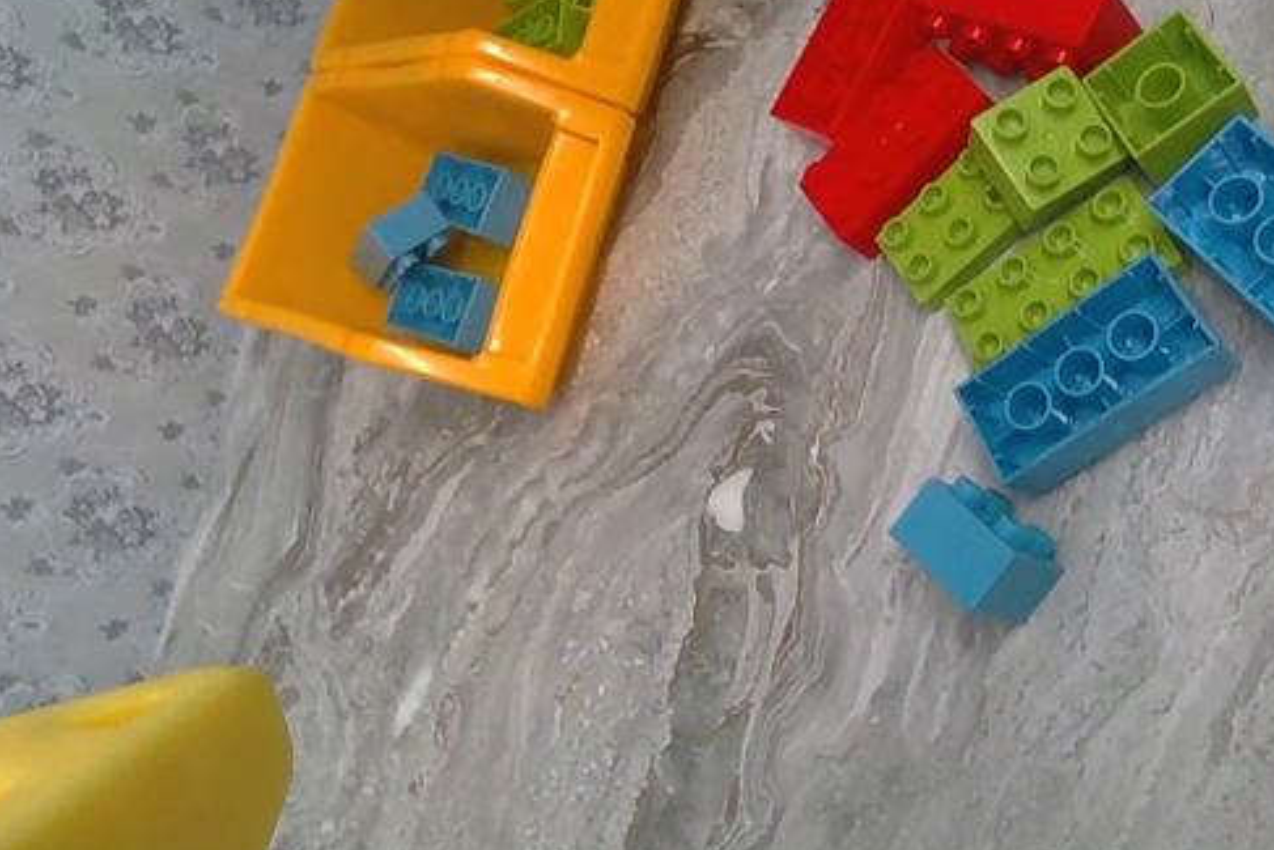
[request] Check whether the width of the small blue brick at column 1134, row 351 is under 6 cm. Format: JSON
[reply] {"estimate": true}
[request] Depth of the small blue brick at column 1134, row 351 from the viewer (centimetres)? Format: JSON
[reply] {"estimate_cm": 26.2}
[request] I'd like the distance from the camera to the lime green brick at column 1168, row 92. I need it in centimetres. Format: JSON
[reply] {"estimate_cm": 27.8}
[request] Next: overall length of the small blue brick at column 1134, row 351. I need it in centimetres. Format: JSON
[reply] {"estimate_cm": 6.3}
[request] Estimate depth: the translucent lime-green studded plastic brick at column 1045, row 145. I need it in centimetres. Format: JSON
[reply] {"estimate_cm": 28.0}
